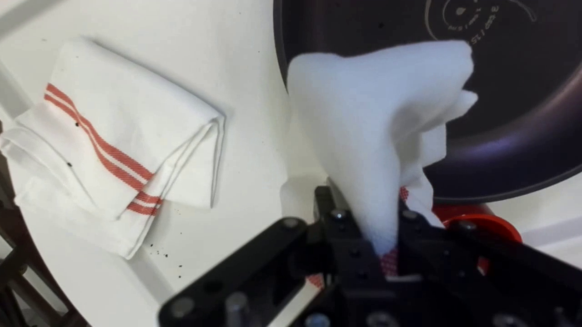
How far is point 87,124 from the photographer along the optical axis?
0.337 metres

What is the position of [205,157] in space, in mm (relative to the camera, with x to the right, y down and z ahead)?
(-91, -7, 354)

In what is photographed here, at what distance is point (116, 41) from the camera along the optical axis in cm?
32.2

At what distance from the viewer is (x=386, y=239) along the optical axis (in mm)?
121

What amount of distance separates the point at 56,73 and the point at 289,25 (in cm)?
23.3

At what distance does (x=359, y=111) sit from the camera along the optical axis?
119 millimetres

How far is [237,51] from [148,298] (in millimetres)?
362

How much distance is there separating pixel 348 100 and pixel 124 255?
0.373 metres

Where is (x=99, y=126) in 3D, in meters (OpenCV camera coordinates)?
(-0.190, -0.038, 0.331)

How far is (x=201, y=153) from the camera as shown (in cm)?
35.2

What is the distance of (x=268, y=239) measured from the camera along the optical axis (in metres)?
0.110

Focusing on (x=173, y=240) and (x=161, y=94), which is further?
(x=173, y=240)

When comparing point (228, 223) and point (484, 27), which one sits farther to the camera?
point (228, 223)

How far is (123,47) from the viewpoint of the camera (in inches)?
12.77

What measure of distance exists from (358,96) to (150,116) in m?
0.265

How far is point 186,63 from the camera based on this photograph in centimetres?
32.7

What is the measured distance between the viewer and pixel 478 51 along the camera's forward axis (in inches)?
11.70

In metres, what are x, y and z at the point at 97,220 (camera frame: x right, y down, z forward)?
(-0.216, 0.063, 0.374)

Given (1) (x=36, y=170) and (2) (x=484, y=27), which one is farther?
(1) (x=36, y=170)

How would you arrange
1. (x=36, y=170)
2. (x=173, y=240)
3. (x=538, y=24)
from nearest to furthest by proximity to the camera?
1. (x=538, y=24)
2. (x=36, y=170)
3. (x=173, y=240)

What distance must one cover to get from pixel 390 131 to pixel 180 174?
290mm

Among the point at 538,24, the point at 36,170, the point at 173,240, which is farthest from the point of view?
the point at 173,240

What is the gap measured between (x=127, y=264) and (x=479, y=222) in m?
0.419
